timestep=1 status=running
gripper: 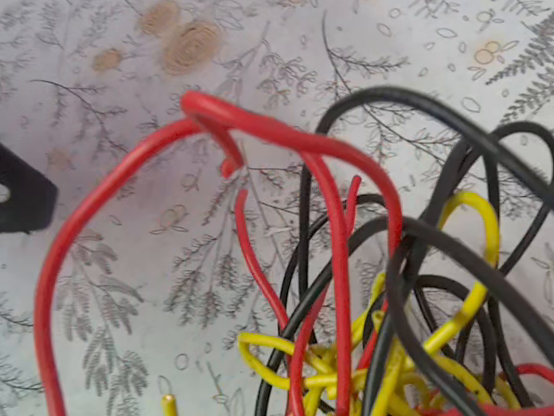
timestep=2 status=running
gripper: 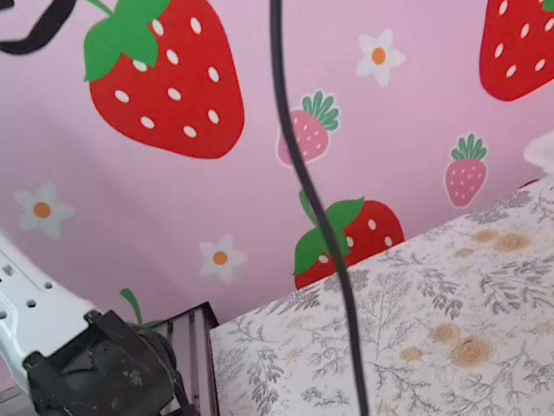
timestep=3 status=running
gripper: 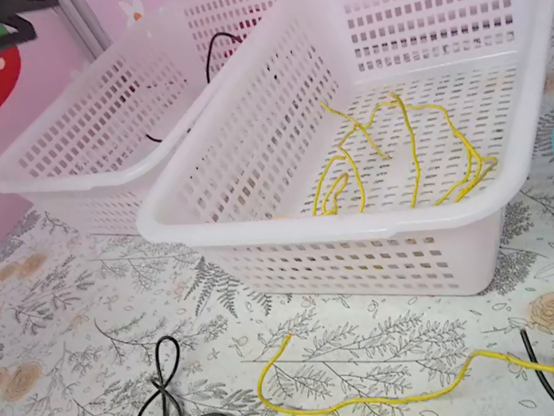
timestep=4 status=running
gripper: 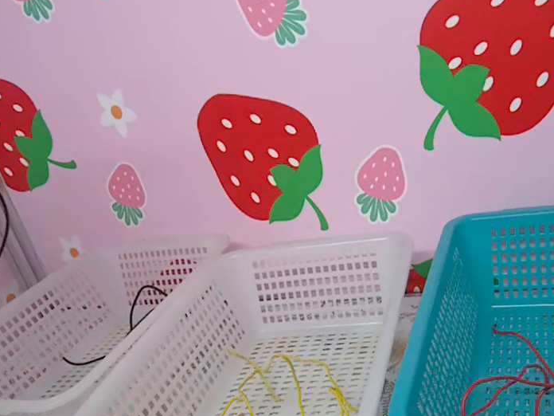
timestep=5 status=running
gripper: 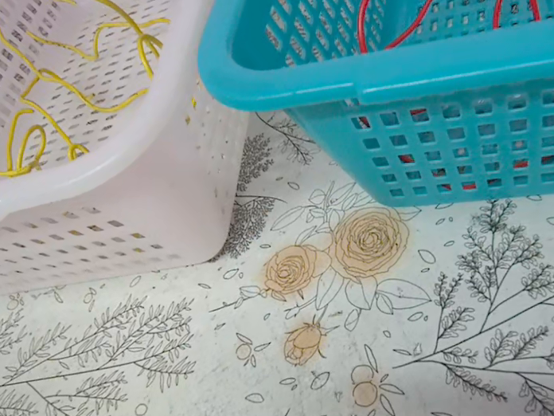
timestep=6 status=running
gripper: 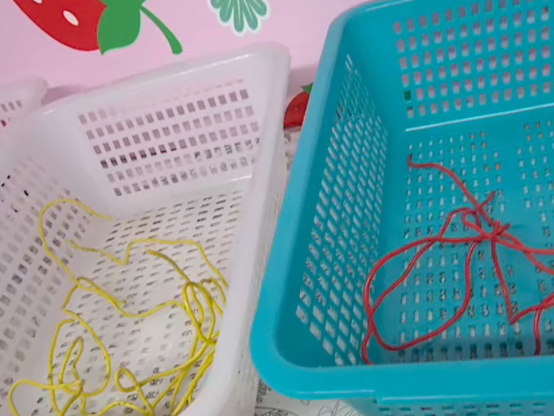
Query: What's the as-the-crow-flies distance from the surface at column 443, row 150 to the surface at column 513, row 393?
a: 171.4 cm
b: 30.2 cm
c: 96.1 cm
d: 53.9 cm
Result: b
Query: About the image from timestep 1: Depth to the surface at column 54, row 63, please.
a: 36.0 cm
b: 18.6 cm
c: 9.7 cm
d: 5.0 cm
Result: a
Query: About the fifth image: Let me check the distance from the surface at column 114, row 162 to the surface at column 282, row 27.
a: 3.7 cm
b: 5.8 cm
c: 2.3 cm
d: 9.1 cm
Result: d
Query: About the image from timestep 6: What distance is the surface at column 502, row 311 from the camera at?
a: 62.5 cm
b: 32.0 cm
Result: b
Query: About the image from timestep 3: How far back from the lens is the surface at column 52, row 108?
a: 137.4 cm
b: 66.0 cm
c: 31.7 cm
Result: b
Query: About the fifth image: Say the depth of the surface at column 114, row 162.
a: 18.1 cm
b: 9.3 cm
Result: a
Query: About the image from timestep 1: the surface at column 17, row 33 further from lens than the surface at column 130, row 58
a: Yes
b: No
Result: a
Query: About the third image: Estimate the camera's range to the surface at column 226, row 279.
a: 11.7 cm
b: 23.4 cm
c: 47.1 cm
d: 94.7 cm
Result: c
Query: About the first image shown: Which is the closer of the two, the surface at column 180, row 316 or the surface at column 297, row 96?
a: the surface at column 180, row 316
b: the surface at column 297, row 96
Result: a
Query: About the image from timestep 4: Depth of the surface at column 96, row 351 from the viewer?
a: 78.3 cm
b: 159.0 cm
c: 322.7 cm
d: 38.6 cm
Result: a
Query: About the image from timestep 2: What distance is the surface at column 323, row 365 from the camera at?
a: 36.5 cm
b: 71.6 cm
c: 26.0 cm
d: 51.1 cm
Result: d
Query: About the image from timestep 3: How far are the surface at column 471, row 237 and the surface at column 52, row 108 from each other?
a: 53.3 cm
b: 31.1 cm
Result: a
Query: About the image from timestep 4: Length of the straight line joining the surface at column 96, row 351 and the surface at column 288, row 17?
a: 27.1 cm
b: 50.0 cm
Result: b
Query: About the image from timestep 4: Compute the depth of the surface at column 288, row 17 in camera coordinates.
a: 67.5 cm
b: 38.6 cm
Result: a
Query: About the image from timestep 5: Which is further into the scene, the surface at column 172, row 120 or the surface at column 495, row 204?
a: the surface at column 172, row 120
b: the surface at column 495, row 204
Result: b
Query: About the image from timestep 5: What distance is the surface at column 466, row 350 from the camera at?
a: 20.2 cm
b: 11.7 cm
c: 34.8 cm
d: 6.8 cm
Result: a
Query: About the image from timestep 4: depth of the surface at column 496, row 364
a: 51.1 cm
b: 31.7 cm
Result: a
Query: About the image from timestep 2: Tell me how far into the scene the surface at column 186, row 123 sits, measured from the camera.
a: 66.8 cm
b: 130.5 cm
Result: a
